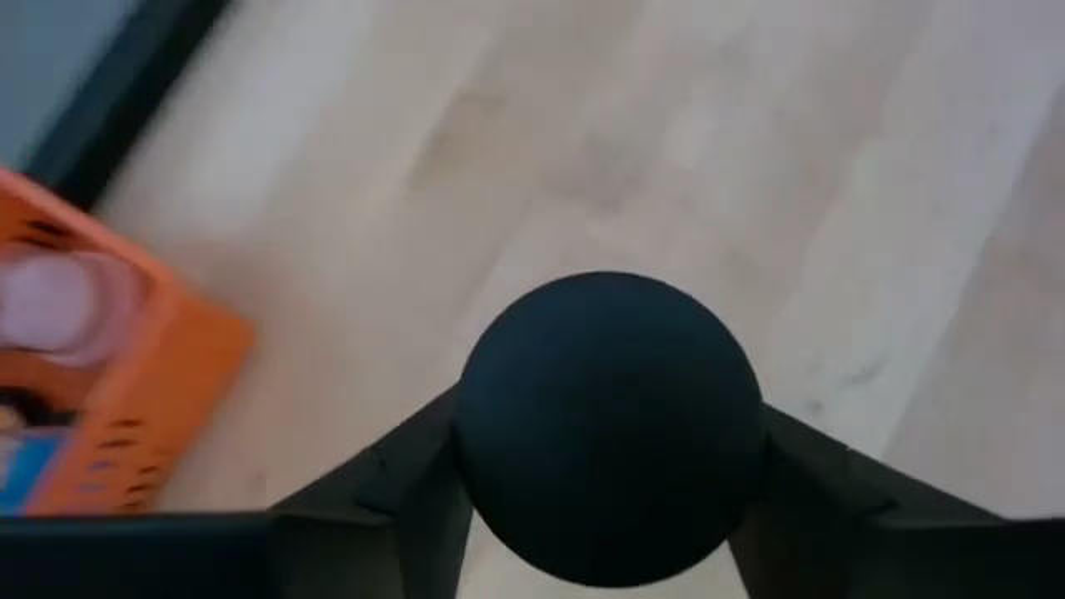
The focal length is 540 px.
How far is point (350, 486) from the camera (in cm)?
6.4
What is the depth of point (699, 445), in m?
0.074
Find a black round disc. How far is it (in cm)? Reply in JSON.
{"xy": [608, 415], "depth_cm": 7.5}
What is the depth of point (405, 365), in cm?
18.9
